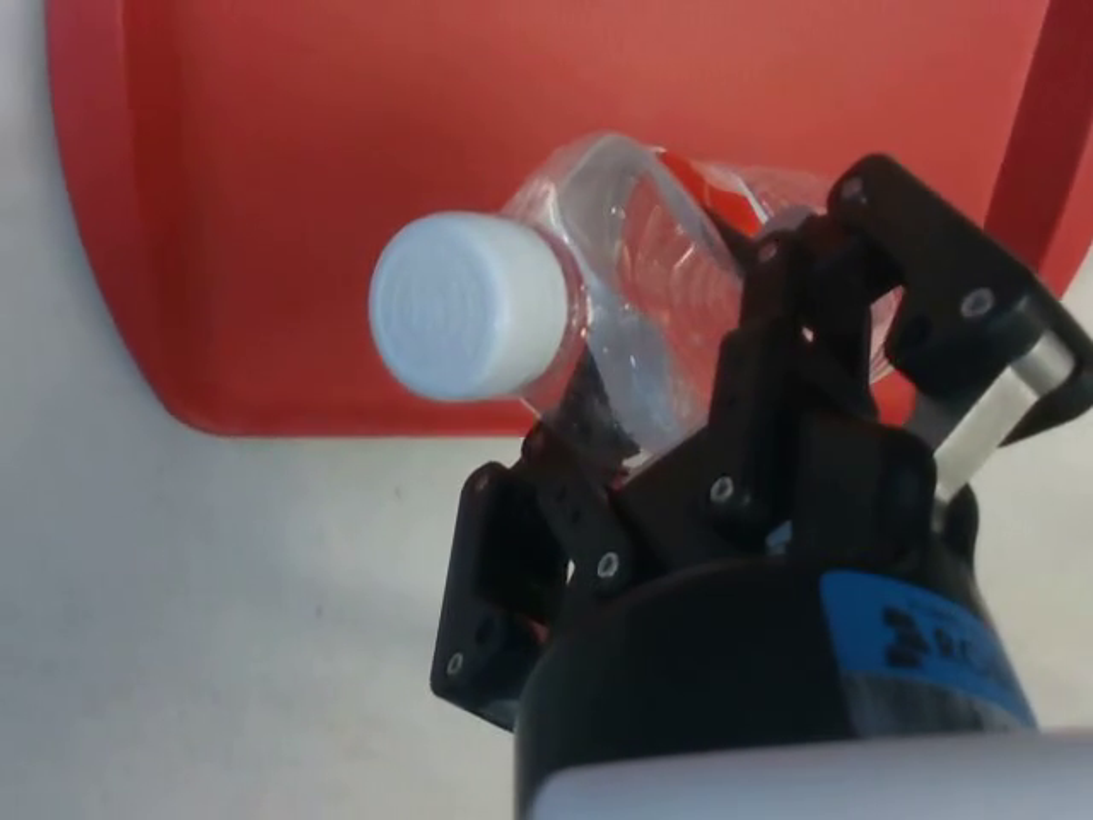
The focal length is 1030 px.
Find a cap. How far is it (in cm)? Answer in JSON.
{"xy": [468, 303], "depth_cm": 21.4}
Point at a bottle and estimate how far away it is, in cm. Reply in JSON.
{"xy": [490, 328], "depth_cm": 21.2}
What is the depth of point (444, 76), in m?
0.364
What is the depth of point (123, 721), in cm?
46.6
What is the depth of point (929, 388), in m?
0.215
